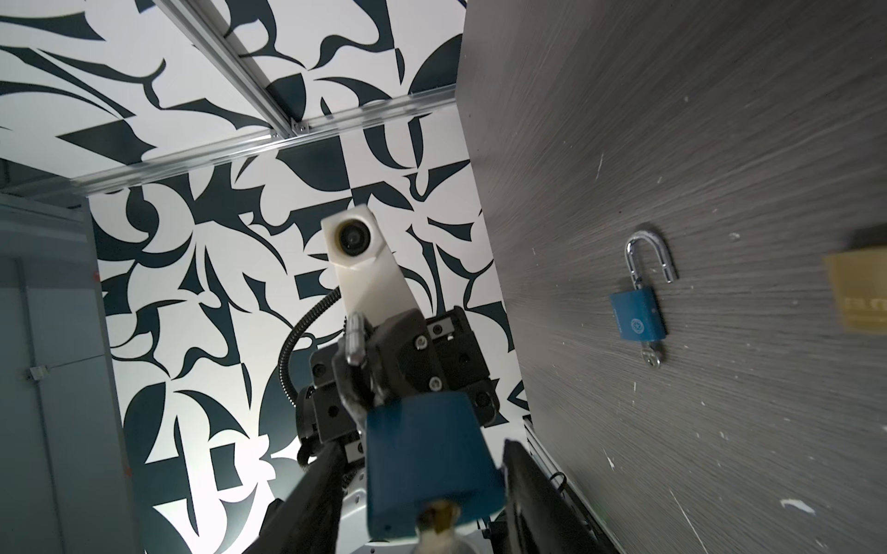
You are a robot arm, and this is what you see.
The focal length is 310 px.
Q1. Estimate the straight-line distance from the gripper tips to the blue padlock at (432, 460).
A1. Approximately 0.01 m.

Q2. How far must the jaws travel forward to reach the level of the small silver key at (652, 357)?
A2. It's 0.11 m.

Q3. Should the end effector go left or right so it's aligned with the small silver key at (652, 357)?
A3. Pretty sure it's right.

